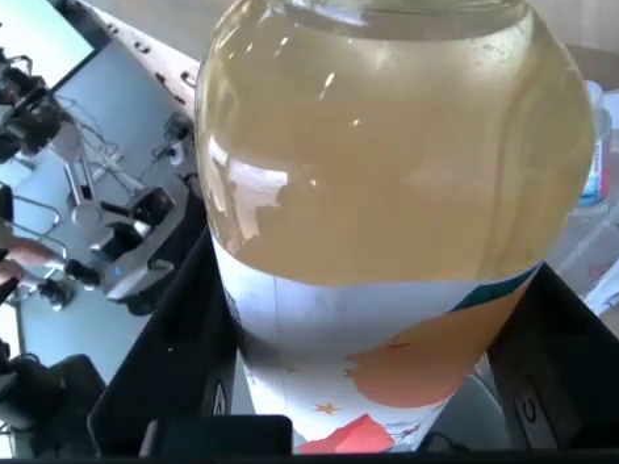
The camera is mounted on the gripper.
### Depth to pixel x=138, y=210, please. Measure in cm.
Approximately 180 centimeters.

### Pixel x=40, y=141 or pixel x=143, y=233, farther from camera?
Pixel x=143, y=233 is deeper.

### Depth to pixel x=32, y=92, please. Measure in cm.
I'd estimate 139 centimeters.

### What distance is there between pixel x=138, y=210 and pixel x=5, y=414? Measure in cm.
They're about 134 centimeters apart.

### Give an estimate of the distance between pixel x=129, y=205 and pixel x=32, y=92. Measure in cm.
I'd say 58 centimeters.

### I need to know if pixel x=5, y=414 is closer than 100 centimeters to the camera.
Yes.

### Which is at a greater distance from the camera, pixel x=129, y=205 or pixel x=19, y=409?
Pixel x=129, y=205 sits farther back.

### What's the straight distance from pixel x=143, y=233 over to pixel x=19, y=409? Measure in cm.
Around 134 centimeters, point to point.

